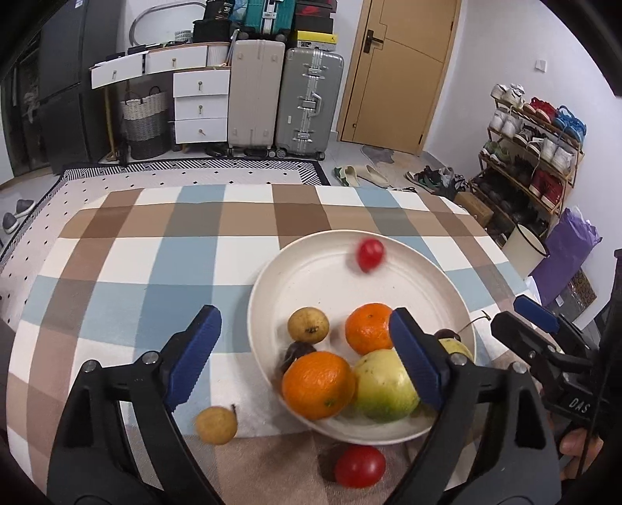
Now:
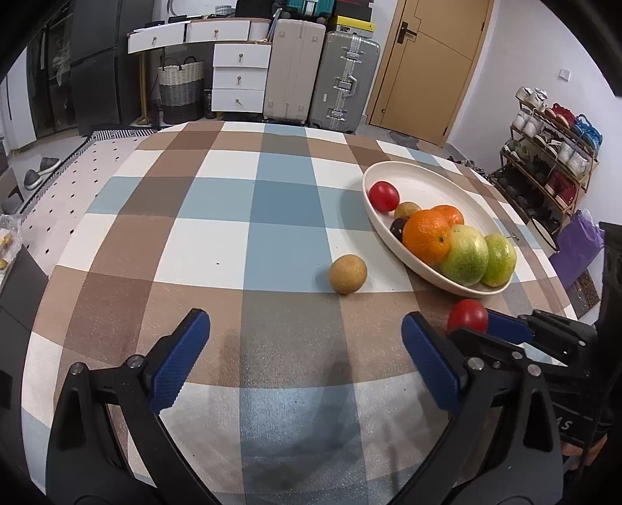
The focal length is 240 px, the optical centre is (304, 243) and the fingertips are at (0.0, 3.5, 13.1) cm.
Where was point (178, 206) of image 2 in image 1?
[81, 322]
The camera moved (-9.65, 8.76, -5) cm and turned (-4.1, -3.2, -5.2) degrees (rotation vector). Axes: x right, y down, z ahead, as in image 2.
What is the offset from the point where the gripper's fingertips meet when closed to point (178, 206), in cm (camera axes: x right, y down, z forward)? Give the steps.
Same point in image 1: (81, 322)
Lens distortion: too large to triangulate
Estimated depth ~ 22.0 cm
Right of the camera ~ -13.0 cm
Down from the camera ~ -3.9 cm
From the fingertips = (right, down, depth) - fingertips = (-13.0, -3.9, 22.0) - (0.0, 3.5, 13.1) = (-13.0, -7.4, 8.9) cm
Between the fingers? no
